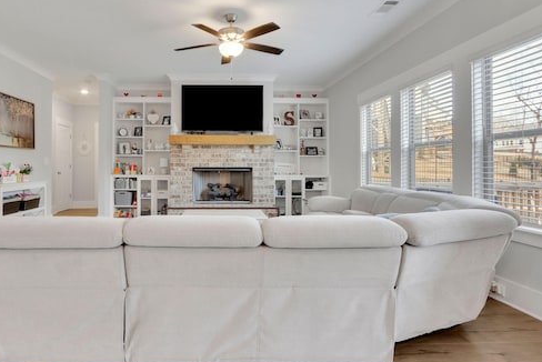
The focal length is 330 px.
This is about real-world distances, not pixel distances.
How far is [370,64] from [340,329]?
160 inches

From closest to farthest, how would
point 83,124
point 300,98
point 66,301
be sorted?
point 66,301
point 300,98
point 83,124

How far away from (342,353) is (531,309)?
5.47ft

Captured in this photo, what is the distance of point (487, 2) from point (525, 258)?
6.69 feet

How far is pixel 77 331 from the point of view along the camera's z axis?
160 cm

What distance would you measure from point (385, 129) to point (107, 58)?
408cm

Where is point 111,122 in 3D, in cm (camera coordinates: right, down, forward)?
(-300, -110, 590)

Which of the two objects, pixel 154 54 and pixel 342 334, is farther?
pixel 154 54

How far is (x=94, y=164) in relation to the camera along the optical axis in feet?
25.4

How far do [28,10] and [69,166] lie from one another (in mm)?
5216

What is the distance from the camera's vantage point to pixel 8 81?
4.15 metres

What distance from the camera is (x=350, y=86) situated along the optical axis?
18.2 feet

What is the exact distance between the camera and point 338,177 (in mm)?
6126

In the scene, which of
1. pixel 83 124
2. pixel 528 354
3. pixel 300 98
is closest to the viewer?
pixel 528 354

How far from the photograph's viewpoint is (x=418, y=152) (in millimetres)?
3937

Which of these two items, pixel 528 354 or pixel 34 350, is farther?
pixel 528 354

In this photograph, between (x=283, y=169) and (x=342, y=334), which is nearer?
(x=342, y=334)

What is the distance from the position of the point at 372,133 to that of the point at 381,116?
352 mm

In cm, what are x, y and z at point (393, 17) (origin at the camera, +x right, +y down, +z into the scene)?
(129, -175, 358)

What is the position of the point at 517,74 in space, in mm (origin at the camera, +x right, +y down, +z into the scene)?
(1831, -806, 2653)

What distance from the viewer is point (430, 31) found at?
3.55 meters

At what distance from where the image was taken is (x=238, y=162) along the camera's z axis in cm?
582

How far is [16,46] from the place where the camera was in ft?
12.9
